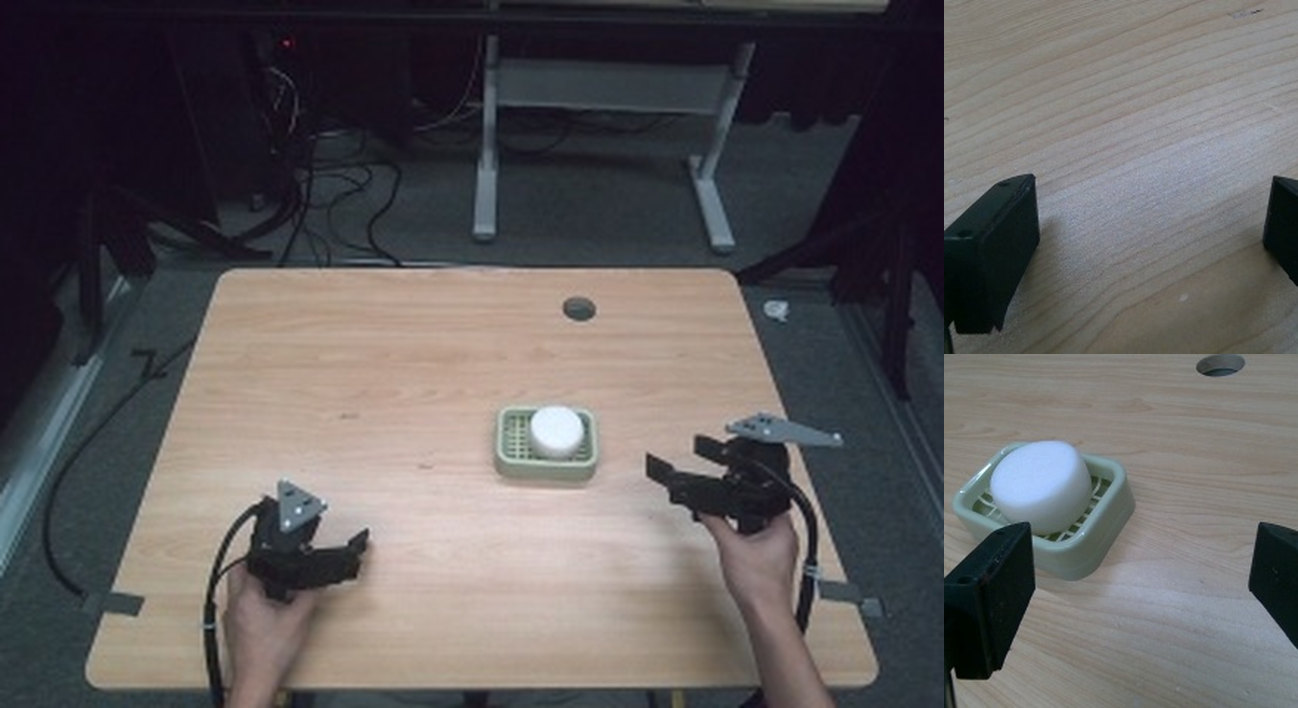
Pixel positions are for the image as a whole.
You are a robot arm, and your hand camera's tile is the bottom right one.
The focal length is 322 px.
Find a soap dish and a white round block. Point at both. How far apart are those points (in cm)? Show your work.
Soap dish: pixel (1099, 543), depth ≈ 21.0 cm
White round block: pixel (1040, 483), depth ≈ 20.0 cm
Offset in the image plane ≈ 5.3 cm
Depth offset = 21.0 - 20.0 = 1.0 cm
Total distance = √(offset in the image plane² + depth offset²) = √(5.3² + 1.0²) = 5.4 cm
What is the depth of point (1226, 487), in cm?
23.8
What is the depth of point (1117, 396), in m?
0.346
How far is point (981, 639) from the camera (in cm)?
6.7
